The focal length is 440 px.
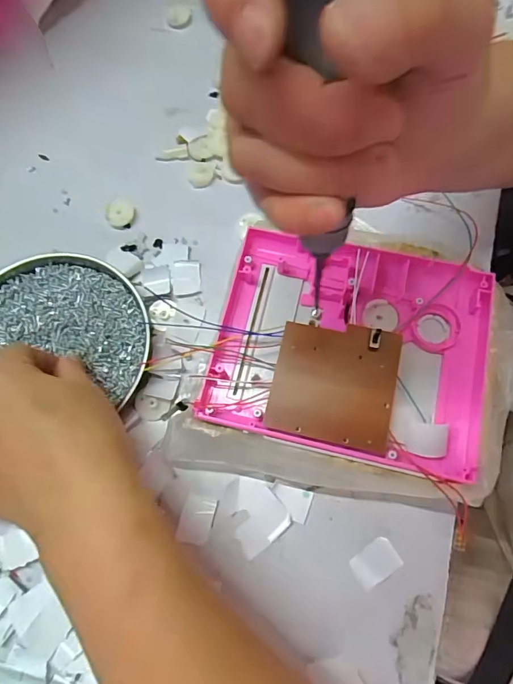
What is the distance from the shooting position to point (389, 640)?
260mm

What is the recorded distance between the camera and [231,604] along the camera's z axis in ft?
0.870

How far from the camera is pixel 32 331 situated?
0.308 metres

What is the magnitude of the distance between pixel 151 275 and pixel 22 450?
0.539 feet

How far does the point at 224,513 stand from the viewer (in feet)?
0.932

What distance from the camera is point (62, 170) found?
14.89 inches

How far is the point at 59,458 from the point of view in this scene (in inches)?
7.99

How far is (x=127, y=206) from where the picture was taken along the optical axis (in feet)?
1.177

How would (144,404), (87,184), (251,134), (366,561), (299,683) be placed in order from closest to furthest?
1. (251,134)
2. (299,683)
3. (366,561)
4. (144,404)
5. (87,184)

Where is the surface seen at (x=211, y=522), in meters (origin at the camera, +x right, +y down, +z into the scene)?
(-0.029, 0.115, 0.283)

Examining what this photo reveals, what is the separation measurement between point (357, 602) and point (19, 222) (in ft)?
1.213

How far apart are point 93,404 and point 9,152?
272 millimetres

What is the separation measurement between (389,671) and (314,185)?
0.271m

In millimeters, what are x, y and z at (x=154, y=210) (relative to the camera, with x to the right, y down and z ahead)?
(-82, -107, 358)

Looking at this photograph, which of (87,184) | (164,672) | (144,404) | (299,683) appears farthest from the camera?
(87,184)

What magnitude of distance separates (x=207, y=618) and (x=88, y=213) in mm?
301

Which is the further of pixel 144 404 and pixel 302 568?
pixel 144 404

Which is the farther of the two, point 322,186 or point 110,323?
point 110,323

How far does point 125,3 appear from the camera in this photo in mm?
436

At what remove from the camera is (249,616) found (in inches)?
10.39

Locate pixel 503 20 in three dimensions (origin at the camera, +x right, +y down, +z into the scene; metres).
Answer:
(0.220, -0.286, 0.395)

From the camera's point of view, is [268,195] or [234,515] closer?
[268,195]

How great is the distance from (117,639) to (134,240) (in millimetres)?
267
